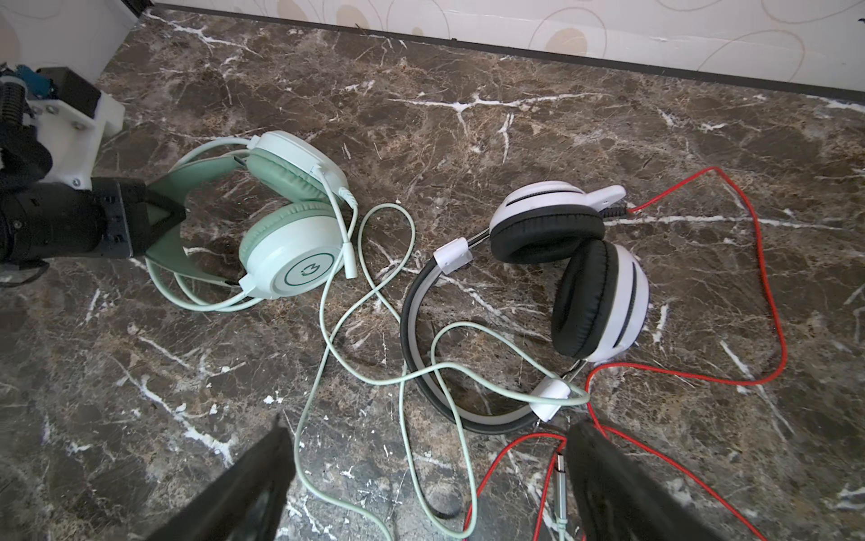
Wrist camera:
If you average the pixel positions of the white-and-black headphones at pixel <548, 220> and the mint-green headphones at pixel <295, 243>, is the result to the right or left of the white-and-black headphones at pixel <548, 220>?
left
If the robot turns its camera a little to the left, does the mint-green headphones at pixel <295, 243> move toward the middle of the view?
yes
